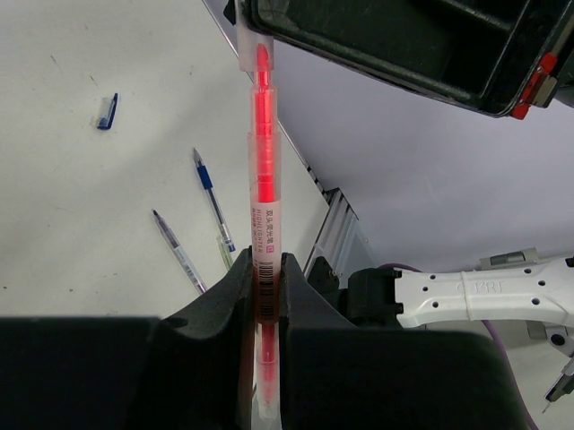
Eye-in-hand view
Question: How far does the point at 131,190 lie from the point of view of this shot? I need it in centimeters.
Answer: 35.8 centimeters.

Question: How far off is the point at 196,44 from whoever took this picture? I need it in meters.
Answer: 0.496 meters.

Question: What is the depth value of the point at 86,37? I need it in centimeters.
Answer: 35.9 centimeters.

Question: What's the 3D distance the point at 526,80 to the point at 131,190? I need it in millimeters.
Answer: 343 millimeters.

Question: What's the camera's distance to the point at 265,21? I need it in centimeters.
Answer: 8.6 centimeters.

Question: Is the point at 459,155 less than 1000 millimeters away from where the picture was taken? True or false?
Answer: True.

